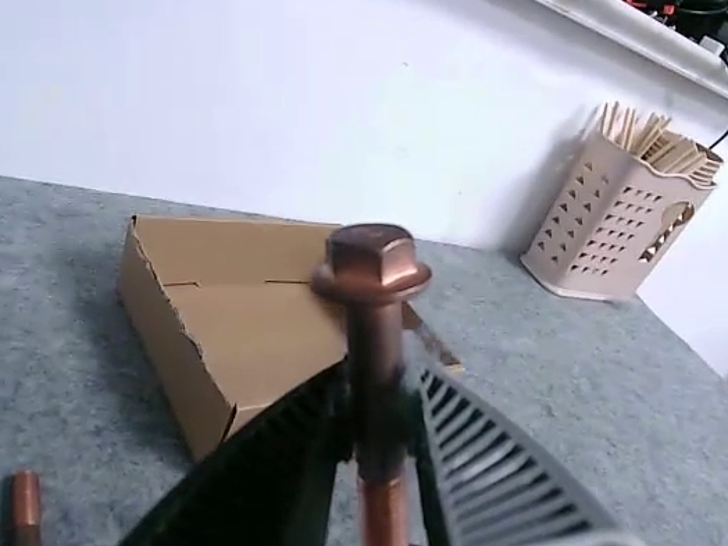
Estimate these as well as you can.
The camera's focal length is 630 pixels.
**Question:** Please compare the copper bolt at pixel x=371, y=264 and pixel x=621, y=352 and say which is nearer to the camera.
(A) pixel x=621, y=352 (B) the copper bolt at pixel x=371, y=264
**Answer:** (B) the copper bolt at pixel x=371, y=264

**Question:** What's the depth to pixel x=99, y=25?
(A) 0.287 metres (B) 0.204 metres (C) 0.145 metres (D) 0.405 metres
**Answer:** (D) 0.405 metres

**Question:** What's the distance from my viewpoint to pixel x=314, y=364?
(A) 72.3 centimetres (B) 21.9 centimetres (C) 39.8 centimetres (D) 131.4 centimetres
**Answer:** (C) 39.8 centimetres

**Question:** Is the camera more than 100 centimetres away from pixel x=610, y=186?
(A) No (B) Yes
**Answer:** (A) No

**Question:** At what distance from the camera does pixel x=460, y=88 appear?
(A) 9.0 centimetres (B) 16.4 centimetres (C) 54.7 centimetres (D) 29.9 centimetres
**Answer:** (C) 54.7 centimetres

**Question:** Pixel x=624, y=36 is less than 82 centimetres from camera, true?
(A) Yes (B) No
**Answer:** (A) Yes

